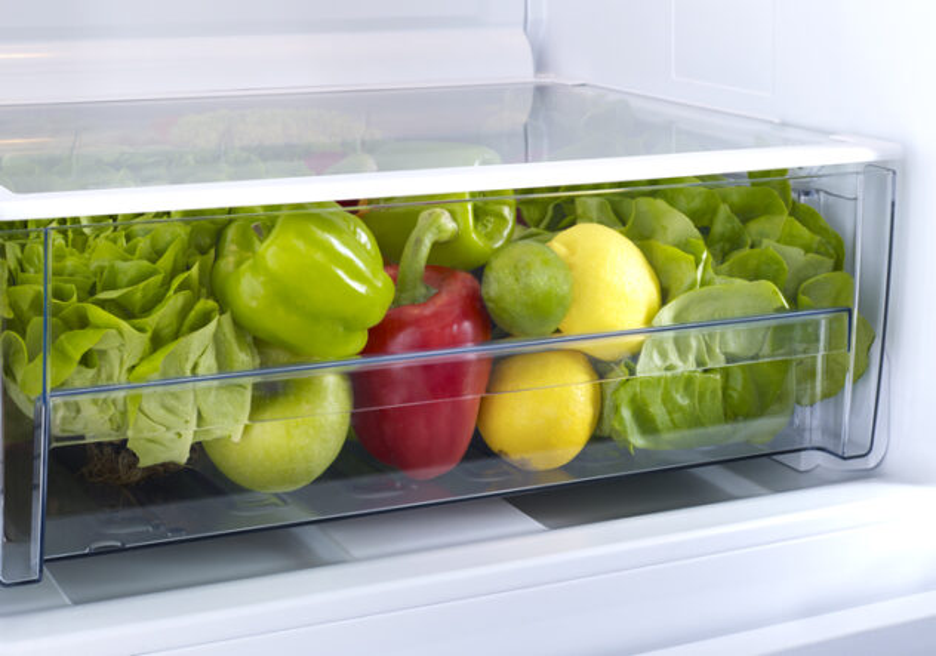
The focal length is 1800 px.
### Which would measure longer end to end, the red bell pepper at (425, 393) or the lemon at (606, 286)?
The red bell pepper.

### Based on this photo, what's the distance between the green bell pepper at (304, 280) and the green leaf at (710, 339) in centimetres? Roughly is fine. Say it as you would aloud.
Twenty-seven centimetres.

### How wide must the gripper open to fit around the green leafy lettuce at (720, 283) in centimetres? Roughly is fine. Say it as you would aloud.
Eighteen centimetres.

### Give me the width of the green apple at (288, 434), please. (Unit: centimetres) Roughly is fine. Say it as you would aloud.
Nine centimetres.

